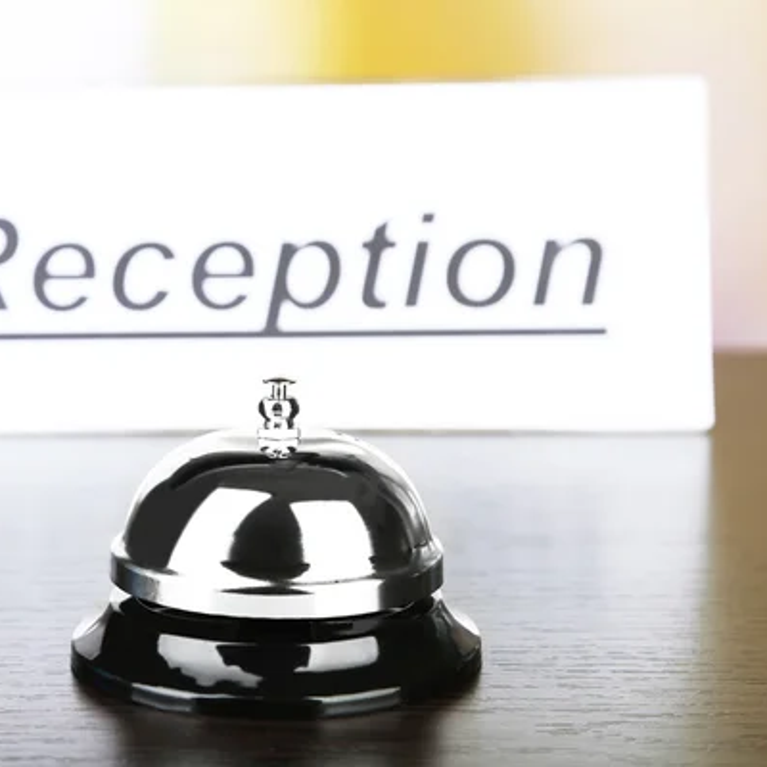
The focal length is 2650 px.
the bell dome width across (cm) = 6.3
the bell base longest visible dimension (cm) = 8.1
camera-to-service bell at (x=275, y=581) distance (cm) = 52.3
